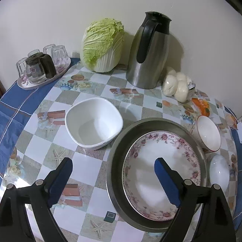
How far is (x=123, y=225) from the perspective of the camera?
16.2 centimetres

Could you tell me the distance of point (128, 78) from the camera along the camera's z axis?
40.3 cm

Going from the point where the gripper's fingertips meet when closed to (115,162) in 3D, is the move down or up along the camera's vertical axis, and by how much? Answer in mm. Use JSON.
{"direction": "down", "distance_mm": 25}

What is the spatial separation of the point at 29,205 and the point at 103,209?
7.03 inches

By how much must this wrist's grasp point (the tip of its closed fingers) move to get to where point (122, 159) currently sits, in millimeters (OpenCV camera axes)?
(12, 23, 62)

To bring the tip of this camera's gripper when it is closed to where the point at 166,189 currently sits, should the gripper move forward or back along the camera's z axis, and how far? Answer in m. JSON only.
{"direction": "back", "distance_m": 0.049}

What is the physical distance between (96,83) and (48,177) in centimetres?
35.9

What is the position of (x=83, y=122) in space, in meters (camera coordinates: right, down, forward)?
(-0.095, 0.002, 0.283)

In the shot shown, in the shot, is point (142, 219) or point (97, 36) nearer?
point (142, 219)

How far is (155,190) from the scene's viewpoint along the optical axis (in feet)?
0.625

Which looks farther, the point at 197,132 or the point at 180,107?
the point at 180,107

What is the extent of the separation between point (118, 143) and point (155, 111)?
0.629ft

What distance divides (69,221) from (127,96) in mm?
376

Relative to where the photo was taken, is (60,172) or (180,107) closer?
(60,172)

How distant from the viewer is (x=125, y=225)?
162mm

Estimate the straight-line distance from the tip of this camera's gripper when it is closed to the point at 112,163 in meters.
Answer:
0.055

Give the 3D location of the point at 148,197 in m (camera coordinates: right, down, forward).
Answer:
(0.056, 0.144, 0.178)

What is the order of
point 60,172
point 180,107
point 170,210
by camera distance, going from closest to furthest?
point 60,172 < point 170,210 < point 180,107

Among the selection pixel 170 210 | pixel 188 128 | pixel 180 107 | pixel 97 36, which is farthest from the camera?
pixel 180 107

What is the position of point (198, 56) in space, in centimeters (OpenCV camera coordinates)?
(34.0, -28.2, 35.4)

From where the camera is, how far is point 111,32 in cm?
26.8

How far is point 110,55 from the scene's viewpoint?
1.109 feet

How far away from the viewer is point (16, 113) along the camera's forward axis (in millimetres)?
267

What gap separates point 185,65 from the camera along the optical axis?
41.0 cm

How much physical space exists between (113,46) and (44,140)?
34.6 centimetres

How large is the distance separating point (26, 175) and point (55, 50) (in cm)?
47.4

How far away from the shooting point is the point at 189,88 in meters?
0.377
